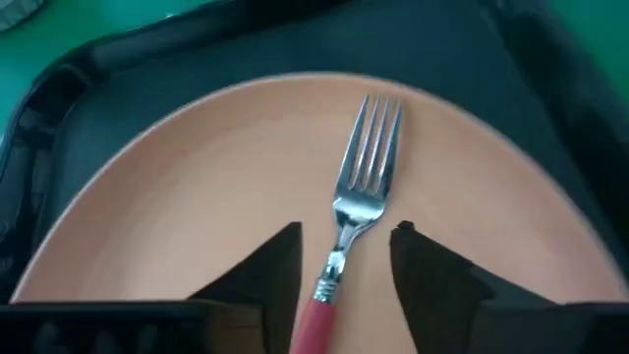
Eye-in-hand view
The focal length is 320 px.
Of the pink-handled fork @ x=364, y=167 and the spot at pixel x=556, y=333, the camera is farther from the pink-handled fork @ x=364, y=167.
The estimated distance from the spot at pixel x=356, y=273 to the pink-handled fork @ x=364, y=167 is 57 mm.
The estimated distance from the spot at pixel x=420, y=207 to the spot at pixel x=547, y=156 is 82 mm.
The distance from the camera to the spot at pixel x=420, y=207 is 171 mm.
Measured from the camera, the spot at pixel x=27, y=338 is 36 mm away.
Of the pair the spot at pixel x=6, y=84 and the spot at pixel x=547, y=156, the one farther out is the spot at pixel x=6, y=84.
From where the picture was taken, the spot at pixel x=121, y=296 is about 171 mm away.
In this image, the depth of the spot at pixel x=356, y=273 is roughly 168 mm.
